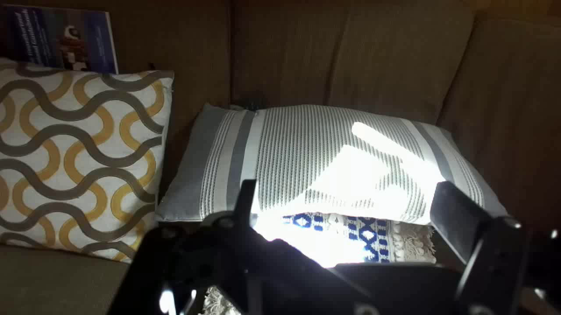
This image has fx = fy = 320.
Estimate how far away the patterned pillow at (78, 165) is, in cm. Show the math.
Actual size ≈ 40.6 cm
Endpoints: (72, 251), (86, 71)
Size in pixels = √((86 − 72)² + (251 − 71)²) = 181 px
Distance from the camera = focal length × actual size / size in pixels = 320 × 40.6 / 181 = 71.8 cm
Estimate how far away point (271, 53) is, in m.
0.745
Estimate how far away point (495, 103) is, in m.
0.754
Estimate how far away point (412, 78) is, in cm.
74.3
